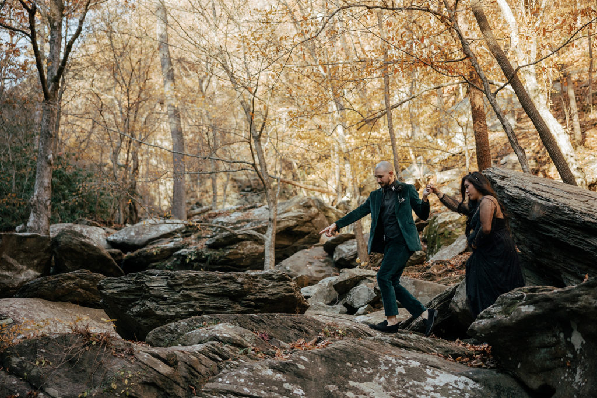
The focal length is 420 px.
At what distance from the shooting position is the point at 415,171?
21.6 metres

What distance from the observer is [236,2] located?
12.6 metres

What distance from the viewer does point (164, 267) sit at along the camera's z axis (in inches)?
533

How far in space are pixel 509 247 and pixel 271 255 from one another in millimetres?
7092

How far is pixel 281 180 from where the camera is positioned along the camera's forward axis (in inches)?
491

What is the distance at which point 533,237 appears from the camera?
508 centimetres

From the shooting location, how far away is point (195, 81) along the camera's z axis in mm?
27891

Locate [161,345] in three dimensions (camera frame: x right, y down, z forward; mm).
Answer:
(-1428, 1529, 4352)

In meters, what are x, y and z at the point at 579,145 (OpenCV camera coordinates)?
(10.13, -1.91, 15.09)

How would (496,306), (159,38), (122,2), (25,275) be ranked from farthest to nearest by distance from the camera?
1. (159,38)
2. (122,2)
3. (25,275)
4. (496,306)

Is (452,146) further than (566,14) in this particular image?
Yes

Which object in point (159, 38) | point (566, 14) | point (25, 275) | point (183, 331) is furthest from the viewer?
point (159, 38)

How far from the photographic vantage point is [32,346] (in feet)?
10.8

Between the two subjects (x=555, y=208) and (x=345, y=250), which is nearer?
(x=555, y=208)

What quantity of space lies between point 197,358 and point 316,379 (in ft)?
3.29

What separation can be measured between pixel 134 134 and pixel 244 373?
1747 cm

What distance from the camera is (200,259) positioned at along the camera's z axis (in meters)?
13.5

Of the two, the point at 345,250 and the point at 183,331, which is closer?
the point at 183,331

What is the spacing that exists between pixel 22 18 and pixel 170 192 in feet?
87.1

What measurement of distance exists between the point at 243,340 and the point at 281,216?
1101cm

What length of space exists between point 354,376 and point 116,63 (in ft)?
58.2

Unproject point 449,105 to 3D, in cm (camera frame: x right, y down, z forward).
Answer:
(849, -526, 2356)

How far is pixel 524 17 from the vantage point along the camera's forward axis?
11.4 metres
